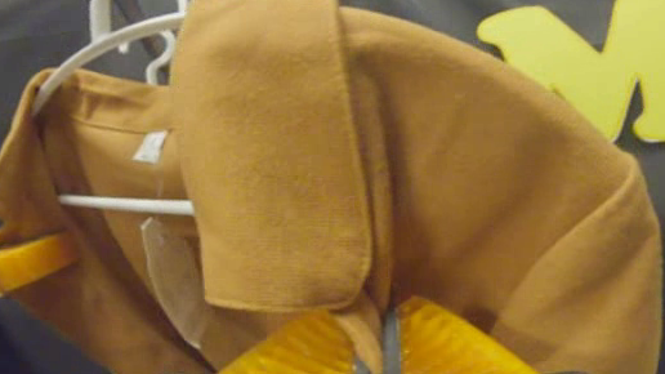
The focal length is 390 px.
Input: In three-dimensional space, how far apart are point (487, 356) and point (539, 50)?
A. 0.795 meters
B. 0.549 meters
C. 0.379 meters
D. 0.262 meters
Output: B
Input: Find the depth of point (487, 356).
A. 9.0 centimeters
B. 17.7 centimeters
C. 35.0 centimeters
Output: A
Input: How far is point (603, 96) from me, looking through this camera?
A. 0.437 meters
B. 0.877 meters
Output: A
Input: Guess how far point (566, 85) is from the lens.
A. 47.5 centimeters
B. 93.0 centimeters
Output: A
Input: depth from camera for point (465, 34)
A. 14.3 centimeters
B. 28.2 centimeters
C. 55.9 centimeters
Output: C
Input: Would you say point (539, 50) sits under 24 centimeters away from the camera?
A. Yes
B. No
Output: B
